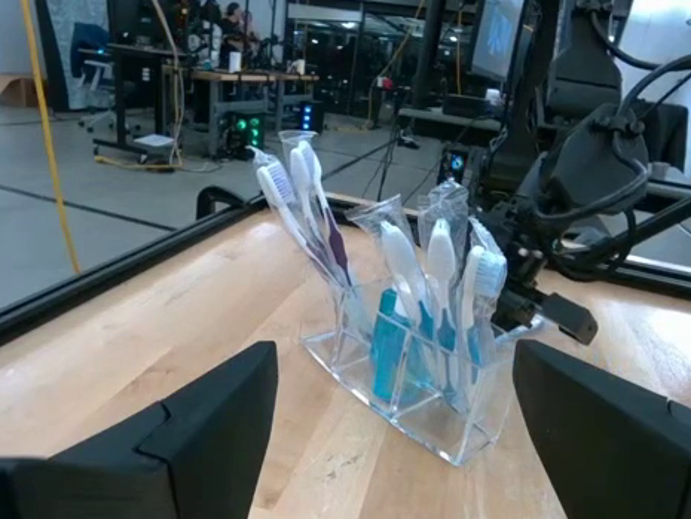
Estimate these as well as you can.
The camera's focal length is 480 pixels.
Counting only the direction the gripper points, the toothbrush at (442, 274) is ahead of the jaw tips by 0.196 m.
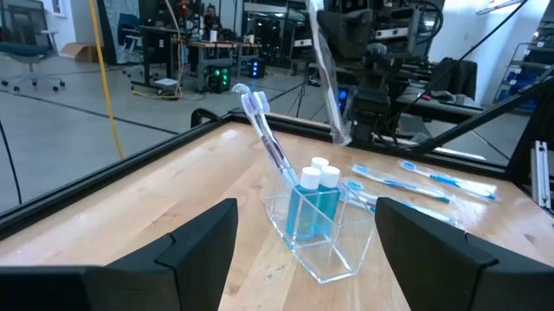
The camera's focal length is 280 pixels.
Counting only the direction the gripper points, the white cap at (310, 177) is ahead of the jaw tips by 0.212 m.
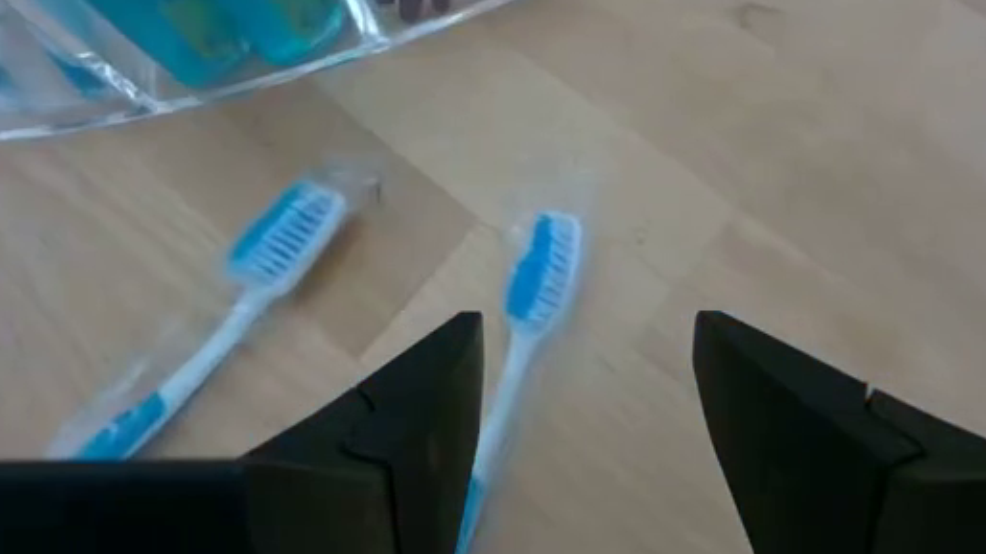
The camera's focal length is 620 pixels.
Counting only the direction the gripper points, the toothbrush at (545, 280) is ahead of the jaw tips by 0.038 m.
